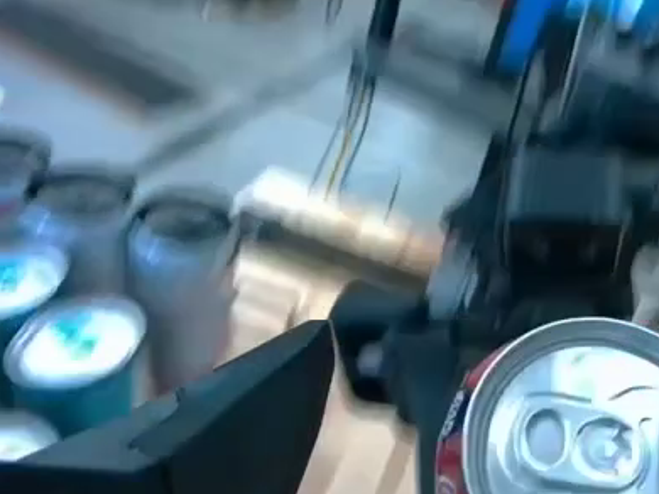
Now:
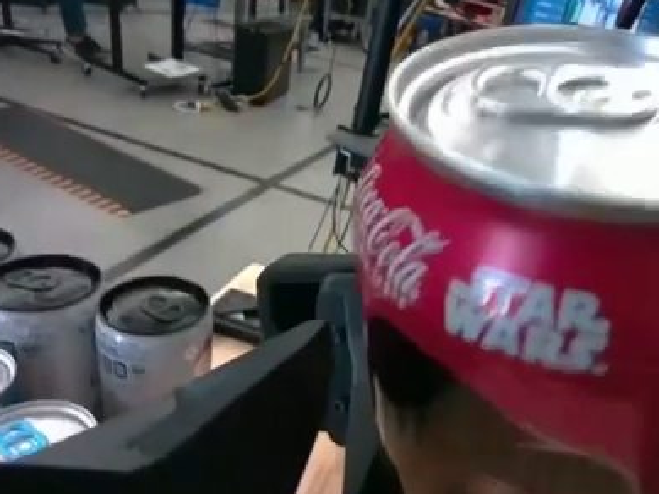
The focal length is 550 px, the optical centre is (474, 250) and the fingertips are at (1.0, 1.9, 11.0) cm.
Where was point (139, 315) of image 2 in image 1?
[167, 235]
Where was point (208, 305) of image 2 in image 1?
[230, 226]
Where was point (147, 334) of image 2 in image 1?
[176, 251]
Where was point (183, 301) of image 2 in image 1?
[207, 225]
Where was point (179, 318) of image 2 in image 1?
[204, 239]
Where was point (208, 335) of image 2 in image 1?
[231, 254]
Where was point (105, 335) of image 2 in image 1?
[139, 250]
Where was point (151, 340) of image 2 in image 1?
[180, 258]
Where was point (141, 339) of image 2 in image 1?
[171, 256]
